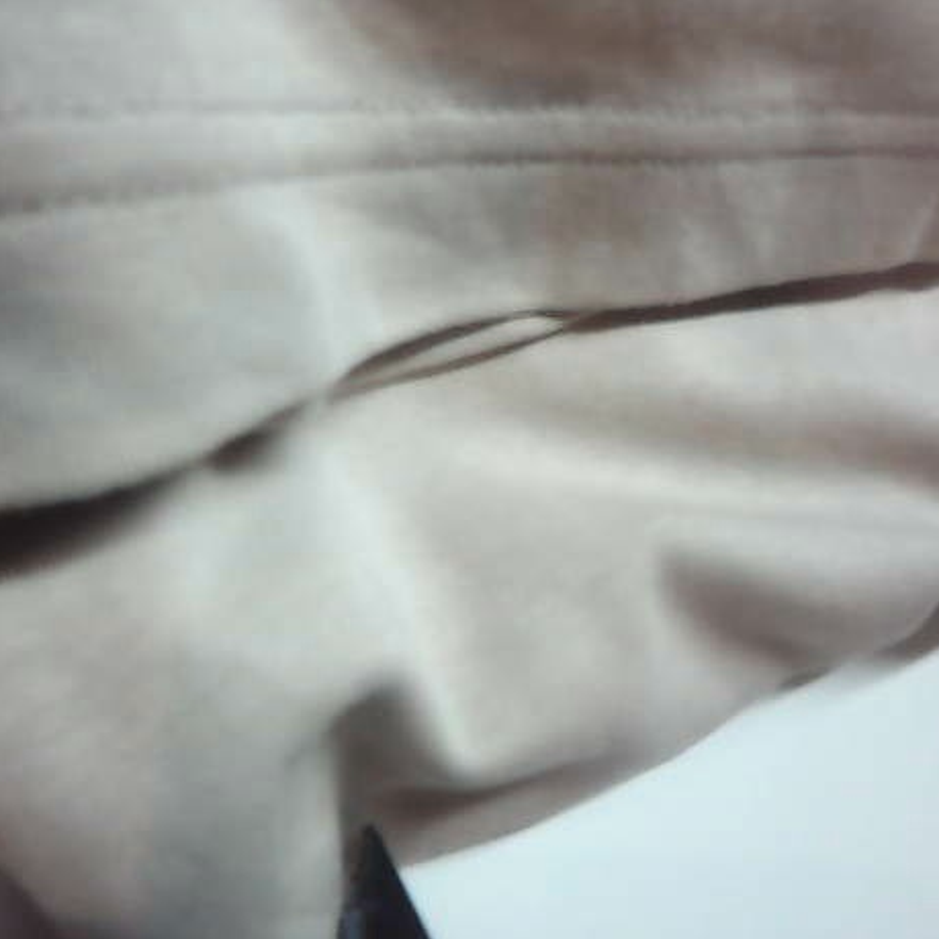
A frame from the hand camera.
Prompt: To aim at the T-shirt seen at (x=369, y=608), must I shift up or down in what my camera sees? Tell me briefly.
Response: Up, in the camera frame.

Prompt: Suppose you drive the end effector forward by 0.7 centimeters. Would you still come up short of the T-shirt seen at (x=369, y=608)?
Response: yep

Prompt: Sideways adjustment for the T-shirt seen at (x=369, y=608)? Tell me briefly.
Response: Best guess: 0.9 centimeters to the right.

